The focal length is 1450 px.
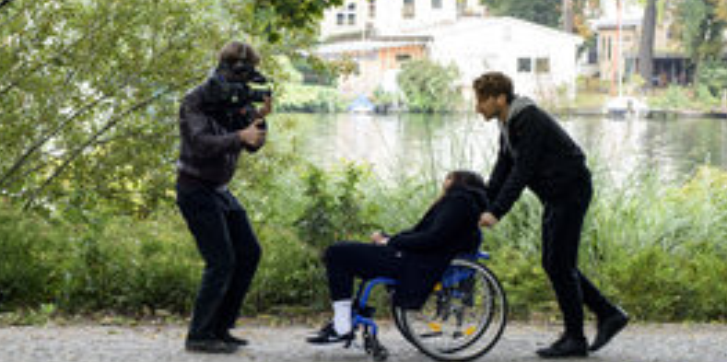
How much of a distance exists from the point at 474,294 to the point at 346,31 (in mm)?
60971

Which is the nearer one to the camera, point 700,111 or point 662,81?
point 700,111

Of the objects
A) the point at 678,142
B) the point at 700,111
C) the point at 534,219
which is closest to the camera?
the point at 534,219

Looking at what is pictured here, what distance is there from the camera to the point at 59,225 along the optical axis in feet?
39.9

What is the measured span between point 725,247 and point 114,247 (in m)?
5.30

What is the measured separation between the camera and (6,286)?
10.6 meters

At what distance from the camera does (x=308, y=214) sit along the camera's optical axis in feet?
39.0

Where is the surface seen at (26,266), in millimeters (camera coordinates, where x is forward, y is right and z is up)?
(10636, -2494, -636)

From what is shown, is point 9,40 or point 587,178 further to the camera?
point 9,40

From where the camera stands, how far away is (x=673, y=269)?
38.5 ft

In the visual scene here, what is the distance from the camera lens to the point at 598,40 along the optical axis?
75488 mm

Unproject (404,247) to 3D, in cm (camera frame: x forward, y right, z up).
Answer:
(861, 24, -39)

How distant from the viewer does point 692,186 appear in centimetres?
1522

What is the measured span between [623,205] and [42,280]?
542cm

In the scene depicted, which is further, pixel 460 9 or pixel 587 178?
pixel 460 9

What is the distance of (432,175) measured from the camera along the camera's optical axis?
13.7 m

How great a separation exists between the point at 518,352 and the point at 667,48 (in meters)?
61.4

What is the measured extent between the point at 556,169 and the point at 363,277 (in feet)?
4.35

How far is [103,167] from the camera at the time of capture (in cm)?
1629

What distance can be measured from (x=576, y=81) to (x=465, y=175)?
5622cm

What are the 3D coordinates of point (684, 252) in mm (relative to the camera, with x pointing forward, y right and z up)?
(12538, 2706, -601)

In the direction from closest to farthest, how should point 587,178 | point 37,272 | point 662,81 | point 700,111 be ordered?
point 587,178 → point 37,272 → point 700,111 → point 662,81

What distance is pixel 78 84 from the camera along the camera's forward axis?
1632 centimetres
